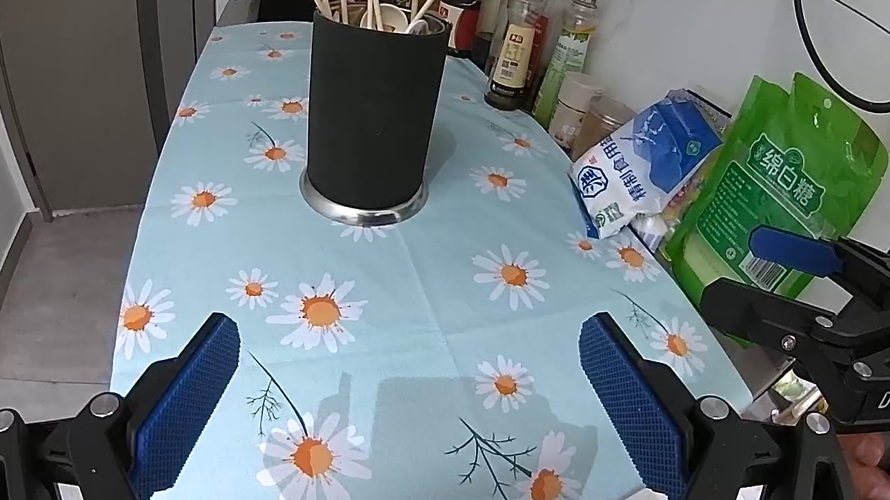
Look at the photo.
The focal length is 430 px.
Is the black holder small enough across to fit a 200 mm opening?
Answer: Yes.
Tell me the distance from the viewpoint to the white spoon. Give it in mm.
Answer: In camera coordinates, the white spoon has a depth of 352 mm.
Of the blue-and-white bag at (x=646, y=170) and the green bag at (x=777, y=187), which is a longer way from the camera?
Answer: From the camera's viewpoint, the farther of the blue-and-white bag at (x=646, y=170) and the green bag at (x=777, y=187) is the blue-and-white bag.
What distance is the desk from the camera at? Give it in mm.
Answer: The camera sees the desk at a depth of 311 mm.
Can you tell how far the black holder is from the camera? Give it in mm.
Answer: The camera sees the black holder at a depth of 306 mm.
